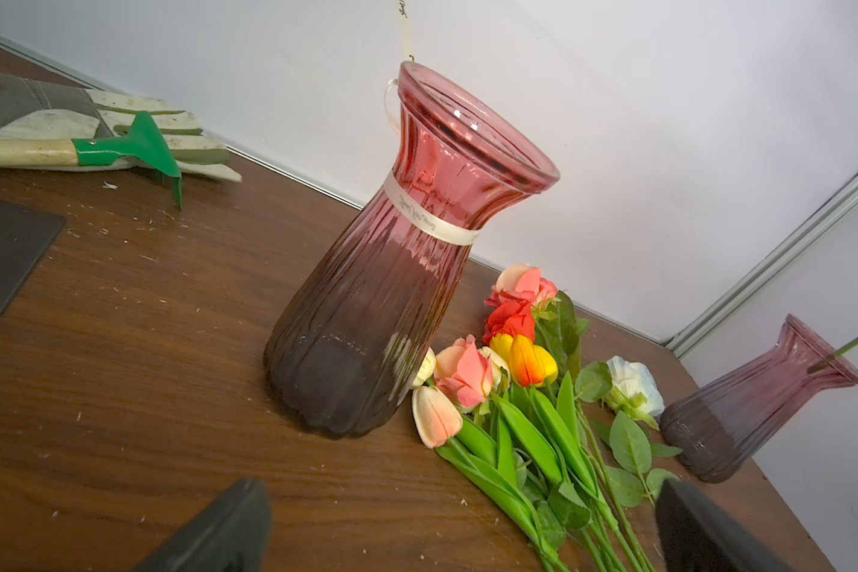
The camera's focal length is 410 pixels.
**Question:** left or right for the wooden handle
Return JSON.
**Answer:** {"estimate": "left"}

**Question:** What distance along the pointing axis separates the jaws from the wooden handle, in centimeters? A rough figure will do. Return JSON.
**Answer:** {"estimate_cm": 22}

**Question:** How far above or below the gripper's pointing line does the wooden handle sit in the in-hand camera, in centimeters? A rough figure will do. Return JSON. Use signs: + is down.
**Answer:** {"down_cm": -2}

